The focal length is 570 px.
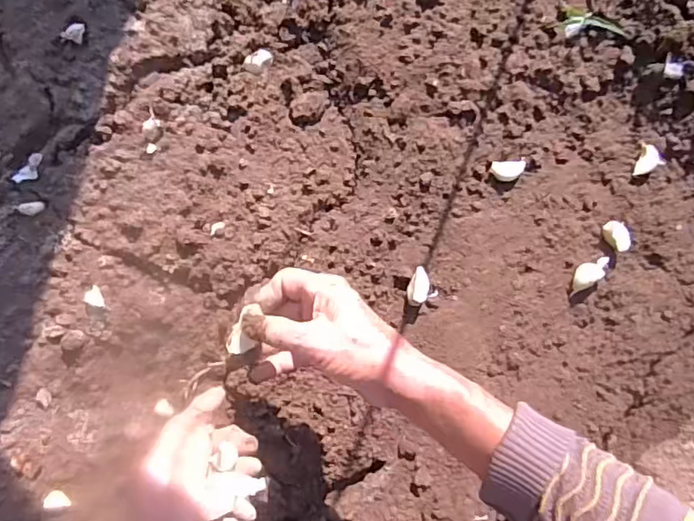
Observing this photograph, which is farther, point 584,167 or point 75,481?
point 584,167

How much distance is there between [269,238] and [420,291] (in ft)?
0.50

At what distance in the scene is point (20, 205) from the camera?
525 mm

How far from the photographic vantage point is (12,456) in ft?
1.70

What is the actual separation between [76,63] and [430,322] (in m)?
0.42

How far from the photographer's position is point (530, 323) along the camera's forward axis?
0.57 meters

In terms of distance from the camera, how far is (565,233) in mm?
578

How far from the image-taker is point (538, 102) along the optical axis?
58.8 centimetres

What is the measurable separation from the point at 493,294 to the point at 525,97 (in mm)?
204

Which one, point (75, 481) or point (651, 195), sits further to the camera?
point (651, 195)

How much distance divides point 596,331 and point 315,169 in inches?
12.77

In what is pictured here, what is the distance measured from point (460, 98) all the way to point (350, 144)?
120 mm

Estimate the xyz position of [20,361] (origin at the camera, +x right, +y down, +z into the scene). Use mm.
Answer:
(-299, 93, 526)

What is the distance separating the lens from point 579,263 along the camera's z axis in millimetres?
576

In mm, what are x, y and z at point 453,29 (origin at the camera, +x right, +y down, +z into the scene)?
(107, -230, 573)

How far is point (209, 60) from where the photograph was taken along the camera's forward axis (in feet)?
1.82

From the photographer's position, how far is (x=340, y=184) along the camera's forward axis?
1.836ft

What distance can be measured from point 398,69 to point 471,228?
0.17 meters

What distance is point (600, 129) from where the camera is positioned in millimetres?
590

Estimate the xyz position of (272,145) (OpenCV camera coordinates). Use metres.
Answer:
(-0.071, -0.111, 0.552)

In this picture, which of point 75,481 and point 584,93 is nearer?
point 75,481
